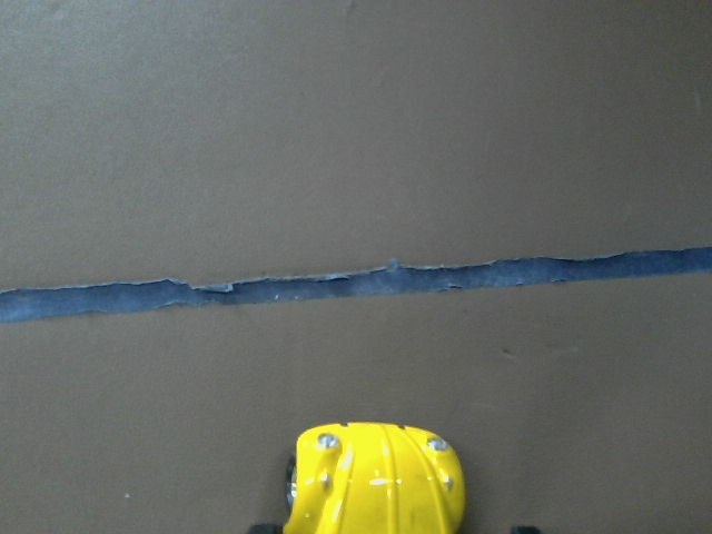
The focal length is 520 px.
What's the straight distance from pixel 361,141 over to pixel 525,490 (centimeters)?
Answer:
12.9 cm
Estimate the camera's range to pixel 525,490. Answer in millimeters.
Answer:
166 mm
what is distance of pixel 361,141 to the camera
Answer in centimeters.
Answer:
18.4 cm
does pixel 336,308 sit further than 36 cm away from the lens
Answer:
no
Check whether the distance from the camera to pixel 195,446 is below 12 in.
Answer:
yes
